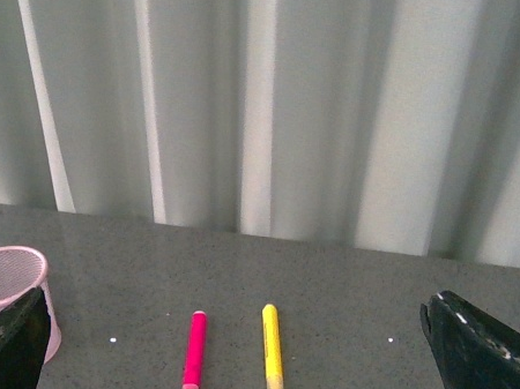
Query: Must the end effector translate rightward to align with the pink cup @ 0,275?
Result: no
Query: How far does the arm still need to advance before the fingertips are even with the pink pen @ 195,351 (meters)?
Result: 0.245 m in the pointing direction.
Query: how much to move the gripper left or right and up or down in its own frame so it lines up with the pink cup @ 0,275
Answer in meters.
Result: Go 0.209 m to the left and 0.238 m down.
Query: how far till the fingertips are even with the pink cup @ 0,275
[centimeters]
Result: The pink cup @ 0,275: 29.9 cm.
